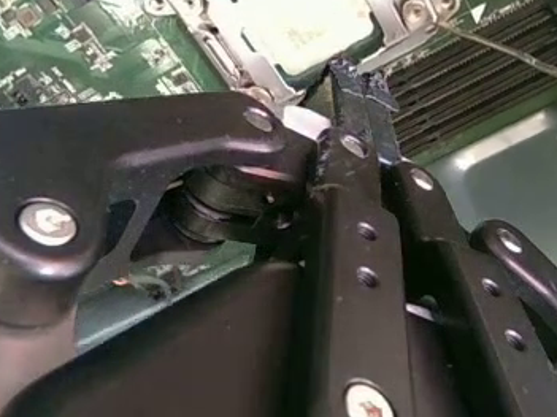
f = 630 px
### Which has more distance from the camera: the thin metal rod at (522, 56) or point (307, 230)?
thin metal rod at (522, 56)

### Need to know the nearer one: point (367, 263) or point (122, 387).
point (122, 387)

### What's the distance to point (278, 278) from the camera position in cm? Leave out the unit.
8.6

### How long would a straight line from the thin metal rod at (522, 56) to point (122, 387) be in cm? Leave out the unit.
22.1

